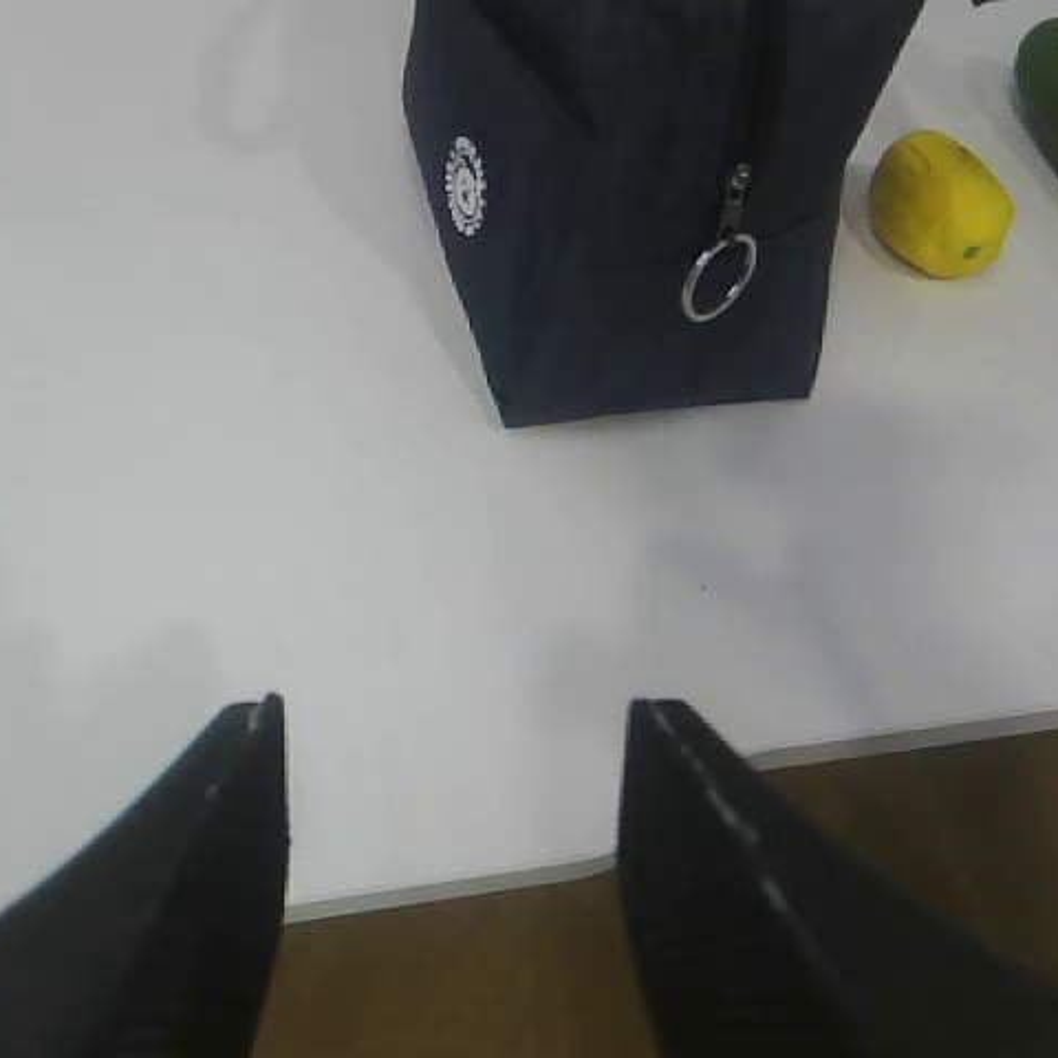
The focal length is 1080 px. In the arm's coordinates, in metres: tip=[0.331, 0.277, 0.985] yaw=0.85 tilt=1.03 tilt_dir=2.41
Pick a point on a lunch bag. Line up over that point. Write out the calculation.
Lunch bag: at (644, 186)
Going straight down, the gripper lands: below the image
Offset right in the image ≈ 0.058 m
Offset up in the image ≈ 0.213 m
Image right, in the arm's axes = (cos(yaw), sin(yaw)) = (cos(0.85), sin(0.85)) = (0.660, 0.751)
Image up, in the arm's axes = (-sin(yaw), cos(yaw)) = (-0.751, 0.660)
Move = offset right × image right + offset up × image up = 0.058 × (0.660, 0.751) + 0.213 × (-0.751, 0.660) = (-0.122, 0.184) m
New position = tip + move = (0.331, 0.277) + (-0.122, 0.184) = (0.209, 0.461) m
Length of the move = √((-0.122)² + 0.184²) = 0.221 m
Lined up before the move (within 0.02 m)? 0.221 ≥ 0.02, so no
